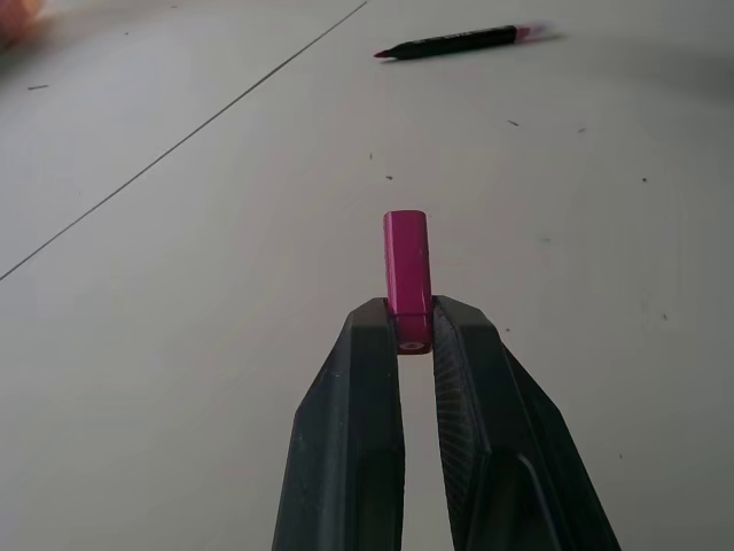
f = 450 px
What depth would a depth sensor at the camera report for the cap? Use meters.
0.098 m.
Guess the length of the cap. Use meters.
0.032 m.
